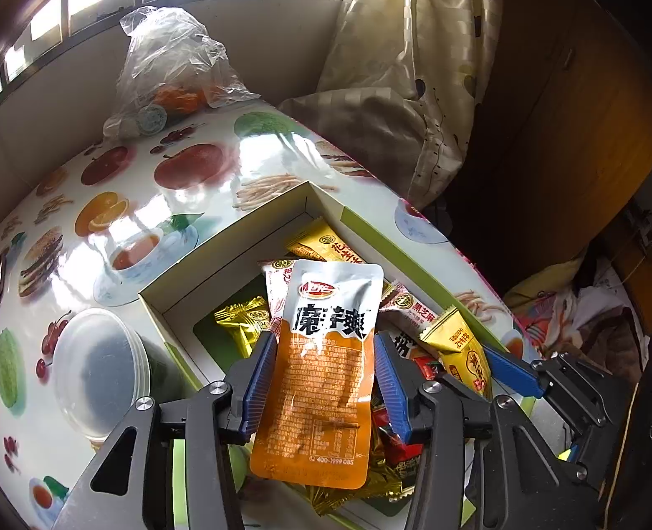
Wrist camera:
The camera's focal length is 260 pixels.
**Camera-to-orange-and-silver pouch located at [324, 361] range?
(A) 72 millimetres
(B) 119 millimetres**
B

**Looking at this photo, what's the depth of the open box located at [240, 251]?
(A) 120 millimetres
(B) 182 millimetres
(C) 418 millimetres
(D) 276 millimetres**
B

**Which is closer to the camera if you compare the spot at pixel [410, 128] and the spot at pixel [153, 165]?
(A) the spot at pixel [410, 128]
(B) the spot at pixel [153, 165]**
B

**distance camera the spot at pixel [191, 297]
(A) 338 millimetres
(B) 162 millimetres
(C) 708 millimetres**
B

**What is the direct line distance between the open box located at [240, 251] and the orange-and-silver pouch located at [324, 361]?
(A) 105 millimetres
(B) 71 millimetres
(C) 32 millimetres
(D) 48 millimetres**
A

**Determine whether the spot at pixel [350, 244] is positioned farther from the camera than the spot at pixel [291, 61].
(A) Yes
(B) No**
B

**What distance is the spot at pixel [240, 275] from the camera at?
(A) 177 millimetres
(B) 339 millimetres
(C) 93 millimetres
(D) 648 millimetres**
A

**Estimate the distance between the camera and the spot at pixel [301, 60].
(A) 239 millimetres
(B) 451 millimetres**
B

